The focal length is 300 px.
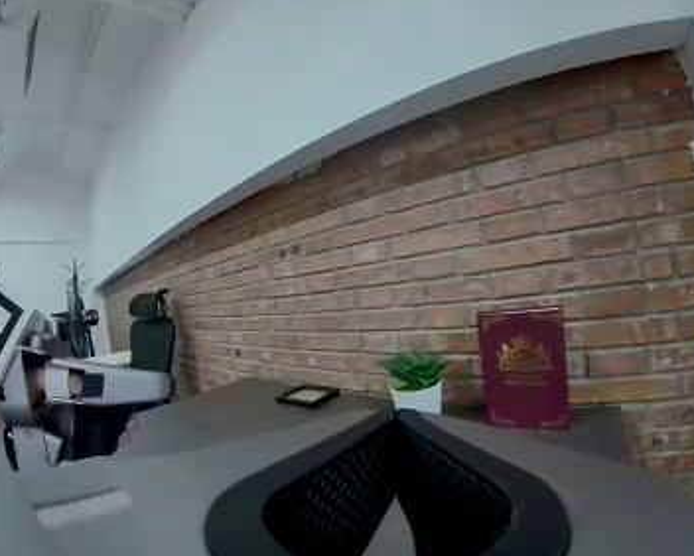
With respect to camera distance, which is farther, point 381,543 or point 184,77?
point 184,77

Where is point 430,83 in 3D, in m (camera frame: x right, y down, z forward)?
(0.145, -0.365, 0.477)

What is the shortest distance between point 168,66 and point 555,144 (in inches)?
80.70

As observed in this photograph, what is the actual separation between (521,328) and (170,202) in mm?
1462

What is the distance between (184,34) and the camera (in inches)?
52.28

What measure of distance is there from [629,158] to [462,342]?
0.51 m

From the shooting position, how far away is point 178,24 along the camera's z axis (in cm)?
144.0

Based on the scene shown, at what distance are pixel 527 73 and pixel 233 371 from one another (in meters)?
1.42

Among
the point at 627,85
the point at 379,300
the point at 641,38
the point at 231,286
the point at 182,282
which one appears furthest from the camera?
the point at 182,282

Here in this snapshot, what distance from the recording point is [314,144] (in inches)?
27.30

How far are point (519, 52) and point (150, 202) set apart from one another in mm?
1777

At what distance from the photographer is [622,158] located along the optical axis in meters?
0.38

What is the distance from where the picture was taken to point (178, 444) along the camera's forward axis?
62.2 centimetres

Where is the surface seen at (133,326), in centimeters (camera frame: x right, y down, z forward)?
(-133.1, 30.0, 169.5)

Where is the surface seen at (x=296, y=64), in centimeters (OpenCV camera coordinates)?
(-15.7, -57.9, 71.2)

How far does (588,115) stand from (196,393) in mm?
2025

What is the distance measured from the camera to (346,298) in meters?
0.82

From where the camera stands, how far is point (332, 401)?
0.79 m

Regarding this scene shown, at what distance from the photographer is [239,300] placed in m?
1.18

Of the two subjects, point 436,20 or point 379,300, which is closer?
point 436,20

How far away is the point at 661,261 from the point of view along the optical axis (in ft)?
1.14

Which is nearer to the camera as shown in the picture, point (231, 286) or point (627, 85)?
point (627, 85)

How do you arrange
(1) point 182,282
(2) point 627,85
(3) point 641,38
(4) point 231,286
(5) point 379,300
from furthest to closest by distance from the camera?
(1) point 182,282 → (4) point 231,286 → (5) point 379,300 → (2) point 627,85 → (3) point 641,38
